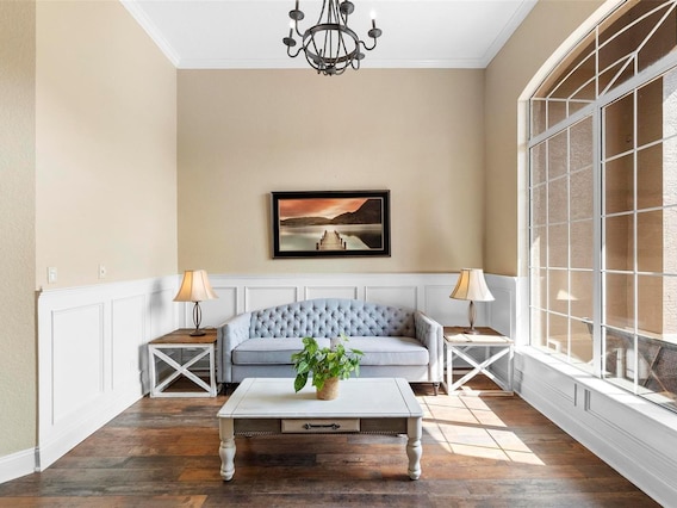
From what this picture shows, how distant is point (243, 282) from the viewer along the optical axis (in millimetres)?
4531

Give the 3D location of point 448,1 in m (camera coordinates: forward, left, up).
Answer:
(3.44, -1.01, 2.31)

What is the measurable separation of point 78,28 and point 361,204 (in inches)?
118

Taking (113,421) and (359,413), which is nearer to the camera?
(359,413)

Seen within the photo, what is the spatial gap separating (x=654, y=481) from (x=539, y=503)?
2.23ft

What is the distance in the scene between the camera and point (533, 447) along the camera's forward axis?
8.80 feet

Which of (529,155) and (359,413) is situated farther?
(529,155)

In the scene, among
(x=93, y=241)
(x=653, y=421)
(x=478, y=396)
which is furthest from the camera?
(x=478, y=396)

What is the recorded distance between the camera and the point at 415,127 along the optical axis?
4.52 meters

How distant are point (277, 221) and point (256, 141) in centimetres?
99

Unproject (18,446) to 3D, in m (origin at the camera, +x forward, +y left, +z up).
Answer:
(2.44, 2.04, -1.23)

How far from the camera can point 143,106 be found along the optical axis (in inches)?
151

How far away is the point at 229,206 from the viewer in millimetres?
4553

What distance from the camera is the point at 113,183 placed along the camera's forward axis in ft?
10.9

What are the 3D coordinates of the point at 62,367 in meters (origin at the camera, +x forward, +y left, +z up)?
(2.69, 1.95, -0.80)

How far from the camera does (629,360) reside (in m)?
2.56

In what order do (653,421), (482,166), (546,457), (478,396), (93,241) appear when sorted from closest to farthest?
1. (653,421)
2. (546,457)
3. (93,241)
4. (478,396)
5. (482,166)

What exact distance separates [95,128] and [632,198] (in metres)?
4.07

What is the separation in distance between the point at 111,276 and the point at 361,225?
8.55 feet

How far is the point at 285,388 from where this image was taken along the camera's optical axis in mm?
2769

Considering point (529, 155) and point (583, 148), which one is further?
point (529, 155)

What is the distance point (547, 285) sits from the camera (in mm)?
3513

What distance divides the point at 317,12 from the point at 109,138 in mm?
2220
